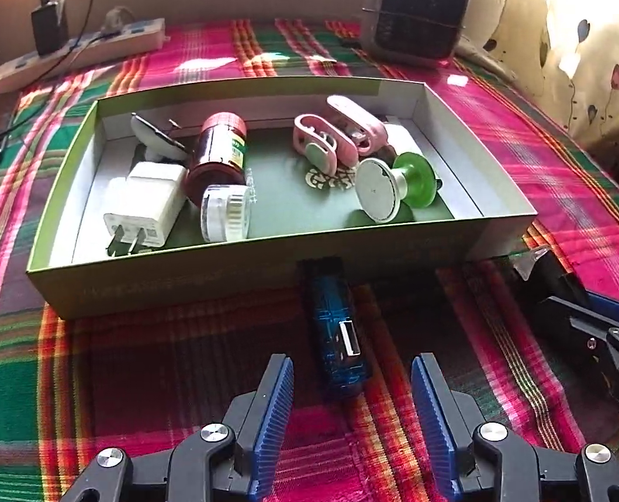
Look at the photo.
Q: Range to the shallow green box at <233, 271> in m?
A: About 0.137 m.
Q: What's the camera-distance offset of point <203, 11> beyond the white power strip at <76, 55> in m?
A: About 0.137 m.
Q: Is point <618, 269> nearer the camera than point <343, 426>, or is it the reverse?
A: Point <343, 426>.
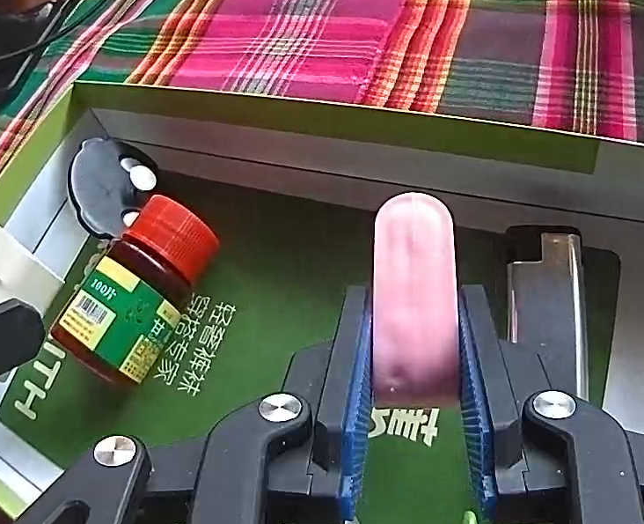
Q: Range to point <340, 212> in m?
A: About 0.179 m.
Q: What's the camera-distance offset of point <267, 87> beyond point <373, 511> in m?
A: About 0.093 m.
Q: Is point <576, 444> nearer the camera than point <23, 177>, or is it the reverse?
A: Point <576, 444>.
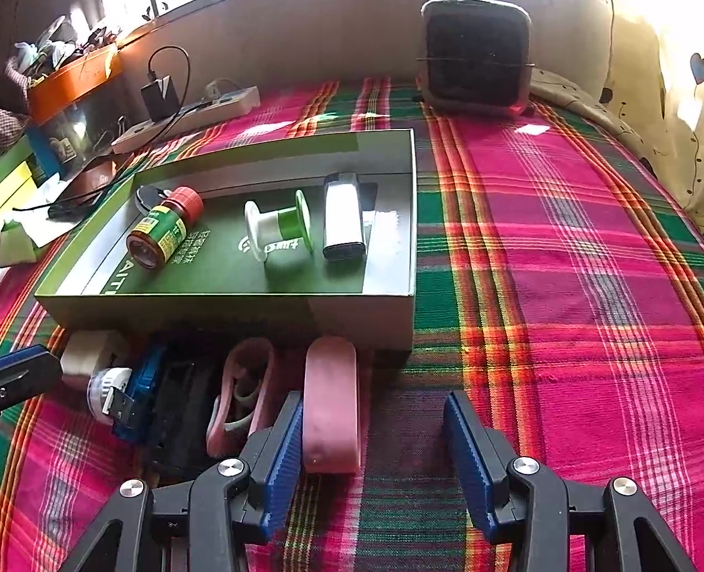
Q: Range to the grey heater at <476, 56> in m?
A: About 0.274 m.
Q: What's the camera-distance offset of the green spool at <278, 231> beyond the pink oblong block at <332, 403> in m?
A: About 0.056 m.
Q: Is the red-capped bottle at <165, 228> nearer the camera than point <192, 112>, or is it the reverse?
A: The red-capped bottle at <165, 228>.
